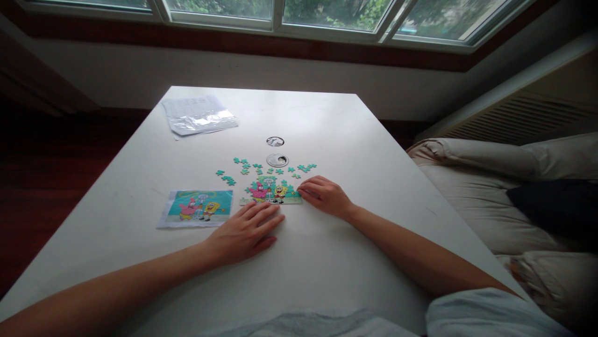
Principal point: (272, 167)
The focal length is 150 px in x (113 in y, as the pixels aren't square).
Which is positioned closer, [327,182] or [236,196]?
[327,182]

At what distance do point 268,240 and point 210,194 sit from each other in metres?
0.195

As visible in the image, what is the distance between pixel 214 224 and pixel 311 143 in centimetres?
41.9

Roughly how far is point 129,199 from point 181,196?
0.417 feet

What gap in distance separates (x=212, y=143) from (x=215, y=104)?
292mm

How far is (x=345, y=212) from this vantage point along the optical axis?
306mm

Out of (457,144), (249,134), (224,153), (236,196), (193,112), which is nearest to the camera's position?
(236,196)

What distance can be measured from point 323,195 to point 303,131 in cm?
33.7

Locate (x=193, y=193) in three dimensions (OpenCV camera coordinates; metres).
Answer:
(-0.197, 0.086, 0.362)

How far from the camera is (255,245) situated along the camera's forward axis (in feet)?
0.880

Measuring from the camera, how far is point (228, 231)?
270 mm

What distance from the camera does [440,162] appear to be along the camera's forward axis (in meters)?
1.026

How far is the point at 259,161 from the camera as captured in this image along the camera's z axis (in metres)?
0.433

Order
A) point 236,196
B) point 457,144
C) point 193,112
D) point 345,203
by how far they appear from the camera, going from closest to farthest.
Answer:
point 345,203
point 236,196
point 193,112
point 457,144

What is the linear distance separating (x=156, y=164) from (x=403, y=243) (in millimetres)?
616

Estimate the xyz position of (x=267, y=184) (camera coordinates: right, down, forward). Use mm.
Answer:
(-14, 59, 386)

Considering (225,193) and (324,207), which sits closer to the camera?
(324,207)

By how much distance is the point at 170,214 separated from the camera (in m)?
0.329

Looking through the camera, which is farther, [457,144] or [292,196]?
[457,144]

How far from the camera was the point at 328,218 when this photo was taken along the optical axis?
338 millimetres

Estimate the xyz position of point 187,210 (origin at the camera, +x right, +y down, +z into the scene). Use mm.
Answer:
(-197, 131, 336)

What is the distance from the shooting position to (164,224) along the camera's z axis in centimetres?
31.6

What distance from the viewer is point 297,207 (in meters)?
0.351
